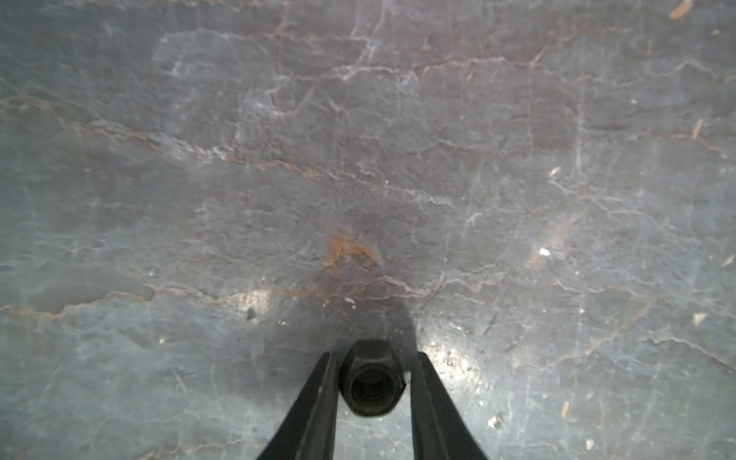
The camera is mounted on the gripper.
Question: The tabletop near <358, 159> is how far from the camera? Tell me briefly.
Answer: I'd say 88 mm.

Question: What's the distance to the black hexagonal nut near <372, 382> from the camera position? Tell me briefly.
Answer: Somewhere near 93 mm.

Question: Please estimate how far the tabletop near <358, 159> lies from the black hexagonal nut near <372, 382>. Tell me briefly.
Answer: Approximately 74 mm.

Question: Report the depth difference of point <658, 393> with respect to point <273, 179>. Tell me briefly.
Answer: by 25 mm

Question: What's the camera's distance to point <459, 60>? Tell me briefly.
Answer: It's about 85 mm away.

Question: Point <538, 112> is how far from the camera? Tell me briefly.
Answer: Its depth is about 90 mm.

